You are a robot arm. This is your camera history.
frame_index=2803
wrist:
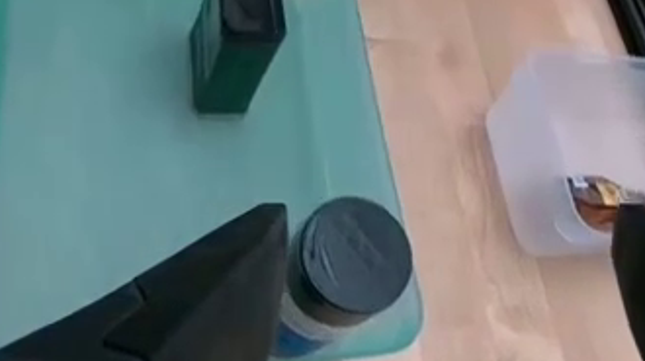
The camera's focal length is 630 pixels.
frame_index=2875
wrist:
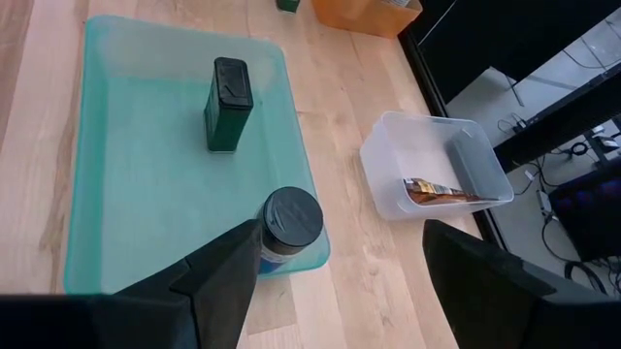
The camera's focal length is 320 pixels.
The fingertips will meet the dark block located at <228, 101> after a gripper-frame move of 3.3 inches left, 0.8 inches up and 7.2 inches forward.
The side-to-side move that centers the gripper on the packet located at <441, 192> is 5.6 inches right.
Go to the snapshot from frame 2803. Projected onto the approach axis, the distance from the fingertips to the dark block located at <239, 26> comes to 7.6 inches.
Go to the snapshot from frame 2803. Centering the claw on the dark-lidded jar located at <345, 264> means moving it 1.0 inches left and 2.9 inches down.
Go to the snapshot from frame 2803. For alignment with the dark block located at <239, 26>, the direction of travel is left.
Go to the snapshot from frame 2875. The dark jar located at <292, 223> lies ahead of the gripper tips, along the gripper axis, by 3.6 inches.
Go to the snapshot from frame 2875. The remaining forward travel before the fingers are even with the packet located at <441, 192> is 9.7 inches.
